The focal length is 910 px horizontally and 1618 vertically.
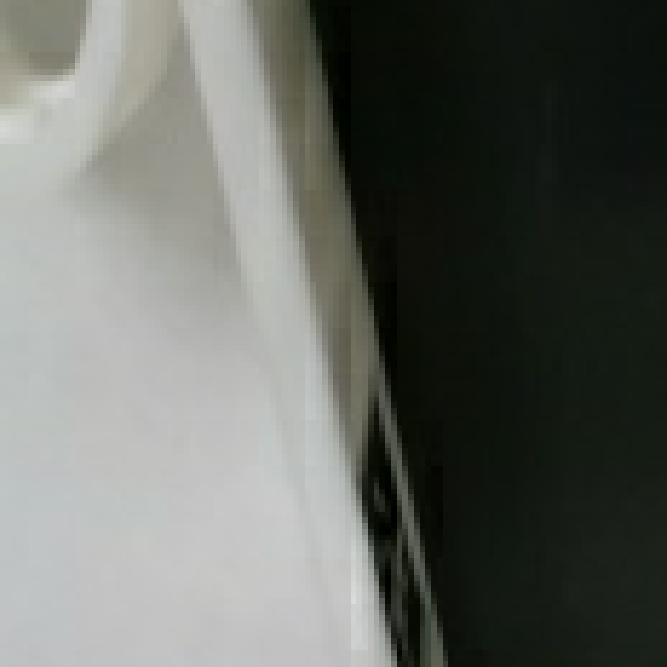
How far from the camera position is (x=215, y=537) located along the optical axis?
0.14 meters

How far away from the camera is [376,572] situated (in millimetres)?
103

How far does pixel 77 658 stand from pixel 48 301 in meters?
0.03

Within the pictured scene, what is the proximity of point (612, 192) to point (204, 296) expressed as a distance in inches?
2.25

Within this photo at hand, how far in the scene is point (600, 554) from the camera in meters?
0.13

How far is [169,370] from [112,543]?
0.061 ft

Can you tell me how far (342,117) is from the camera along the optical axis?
123 millimetres

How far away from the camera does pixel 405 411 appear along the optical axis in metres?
0.13

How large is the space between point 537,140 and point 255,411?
46 mm

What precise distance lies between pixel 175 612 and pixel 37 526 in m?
0.02

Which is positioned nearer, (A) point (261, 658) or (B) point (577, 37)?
(B) point (577, 37)

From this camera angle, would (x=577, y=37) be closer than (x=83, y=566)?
Yes

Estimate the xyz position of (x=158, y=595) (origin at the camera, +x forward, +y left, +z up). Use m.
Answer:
(0.140, 0.026, -0.022)

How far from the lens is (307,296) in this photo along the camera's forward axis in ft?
0.31

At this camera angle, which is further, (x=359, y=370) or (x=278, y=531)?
(x=278, y=531)

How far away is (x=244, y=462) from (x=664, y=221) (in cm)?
6.3

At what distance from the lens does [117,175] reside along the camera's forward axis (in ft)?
0.42

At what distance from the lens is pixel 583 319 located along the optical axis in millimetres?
124

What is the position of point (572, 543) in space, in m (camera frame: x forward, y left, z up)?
(0.131, -0.035, -0.018)

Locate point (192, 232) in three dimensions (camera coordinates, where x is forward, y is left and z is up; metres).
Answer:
(0.128, 0.019, 0.008)

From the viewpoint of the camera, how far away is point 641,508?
0.422 ft
